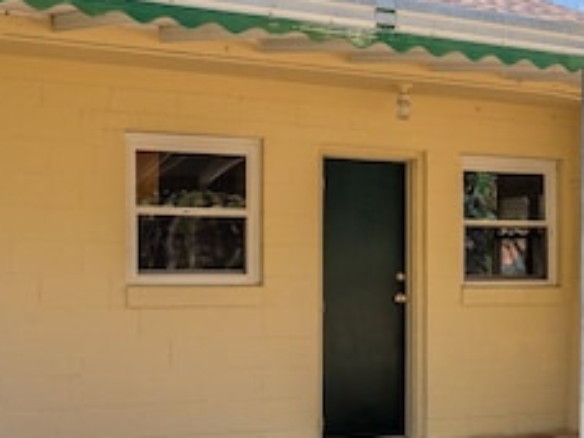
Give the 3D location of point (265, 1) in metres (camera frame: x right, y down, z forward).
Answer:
(-0.09, -0.80, 4.22)

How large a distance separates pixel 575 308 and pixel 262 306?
9.15 feet

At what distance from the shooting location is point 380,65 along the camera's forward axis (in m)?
7.15

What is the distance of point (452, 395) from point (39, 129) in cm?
367

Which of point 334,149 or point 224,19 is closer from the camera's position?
point 224,19

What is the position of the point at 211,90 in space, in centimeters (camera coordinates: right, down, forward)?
(-55, -88, 791)

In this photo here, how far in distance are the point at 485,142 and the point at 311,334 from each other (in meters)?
2.10

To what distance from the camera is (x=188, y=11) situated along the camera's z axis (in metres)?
4.12

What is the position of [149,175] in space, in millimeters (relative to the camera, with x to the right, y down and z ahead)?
(-954, -292, 7807)

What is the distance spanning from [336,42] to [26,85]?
10.2 ft

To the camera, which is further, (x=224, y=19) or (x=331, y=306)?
(x=331, y=306)

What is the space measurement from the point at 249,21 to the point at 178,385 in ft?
13.5

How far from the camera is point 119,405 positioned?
7.64 metres

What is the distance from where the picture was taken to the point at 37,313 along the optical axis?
24.4ft

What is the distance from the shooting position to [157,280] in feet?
25.5

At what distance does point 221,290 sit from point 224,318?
200 millimetres

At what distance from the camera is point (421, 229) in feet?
28.2

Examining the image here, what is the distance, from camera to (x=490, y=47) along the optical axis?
465 centimetres

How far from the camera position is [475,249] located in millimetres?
8891

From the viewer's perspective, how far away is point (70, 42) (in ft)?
22.9
